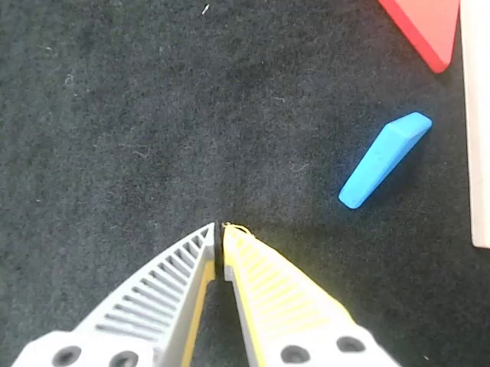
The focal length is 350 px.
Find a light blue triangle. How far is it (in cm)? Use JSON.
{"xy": [383, 159], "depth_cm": 12.3}
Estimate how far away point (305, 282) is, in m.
0.09
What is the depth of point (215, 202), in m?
0.14
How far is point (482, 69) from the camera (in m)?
0.13
